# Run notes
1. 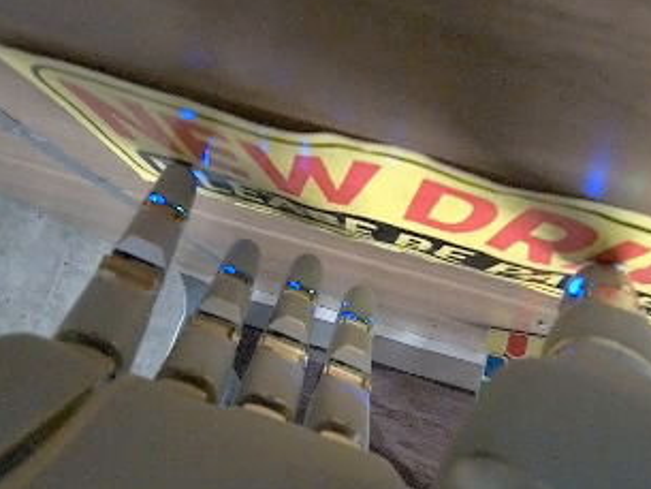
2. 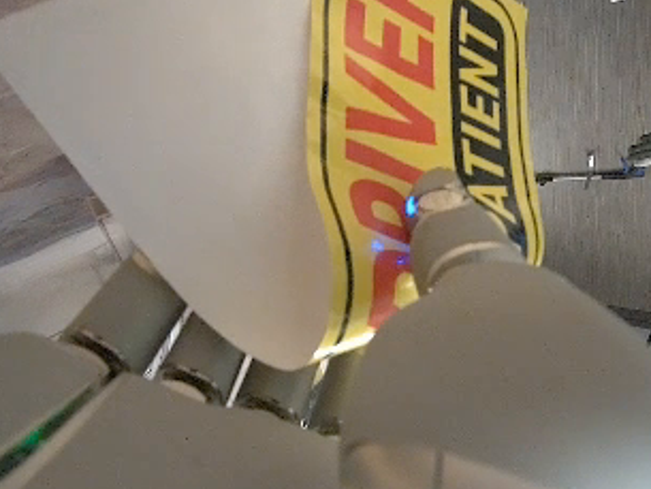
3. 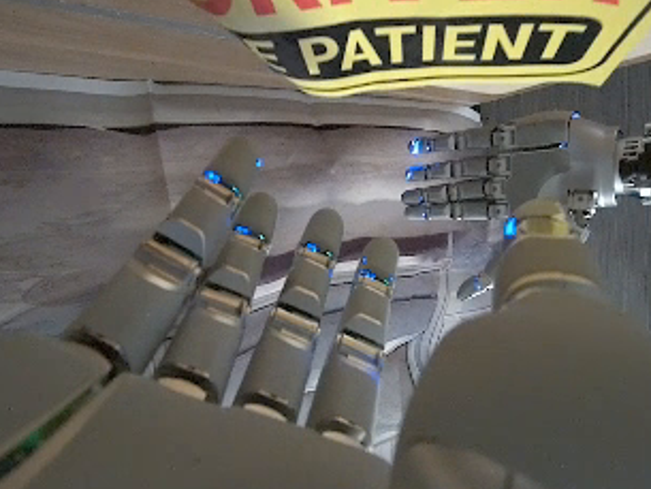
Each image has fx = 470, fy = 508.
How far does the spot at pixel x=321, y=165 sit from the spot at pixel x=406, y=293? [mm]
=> 303 mm
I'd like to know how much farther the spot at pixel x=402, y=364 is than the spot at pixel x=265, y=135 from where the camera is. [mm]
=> 266 mm
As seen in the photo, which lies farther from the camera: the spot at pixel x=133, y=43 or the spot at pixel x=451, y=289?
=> the spot at pixel x=451, y=289
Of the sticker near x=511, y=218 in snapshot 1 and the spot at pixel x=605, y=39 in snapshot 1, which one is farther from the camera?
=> the sticker near x=511, y=218 in snapshot 1
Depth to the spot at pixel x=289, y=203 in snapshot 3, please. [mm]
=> 653 mm
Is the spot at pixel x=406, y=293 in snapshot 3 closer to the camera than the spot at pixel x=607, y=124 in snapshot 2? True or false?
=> true
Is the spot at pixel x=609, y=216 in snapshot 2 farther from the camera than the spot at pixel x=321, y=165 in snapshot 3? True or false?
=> true
